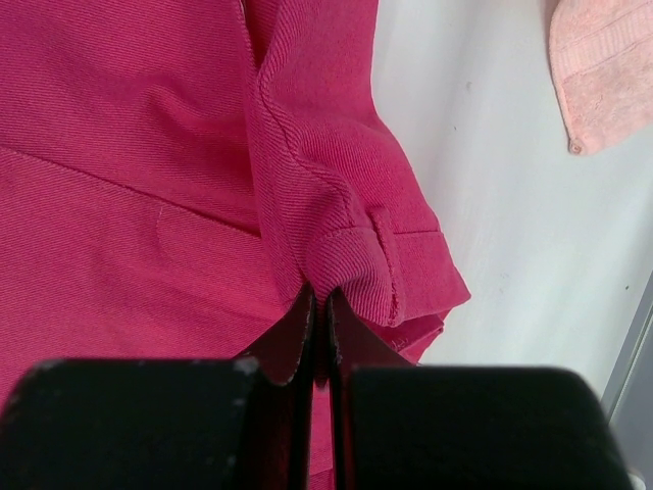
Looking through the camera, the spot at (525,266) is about 31.5 centimetres away.
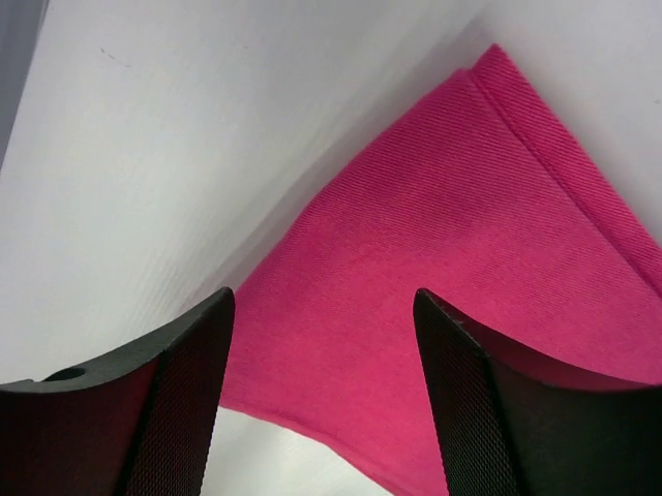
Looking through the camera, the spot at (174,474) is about 9.2 centimetres away.
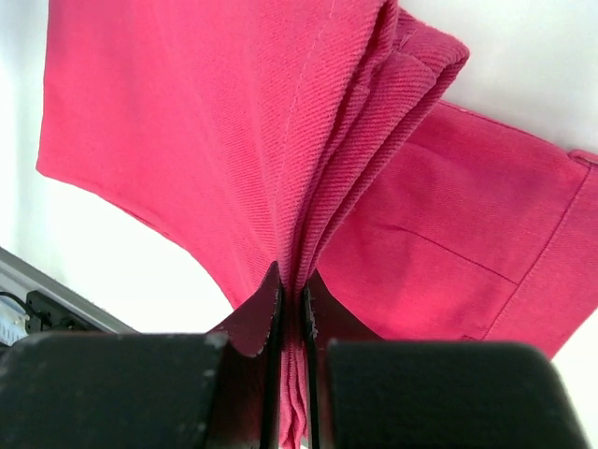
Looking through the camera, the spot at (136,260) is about 41.2 centimetres away.
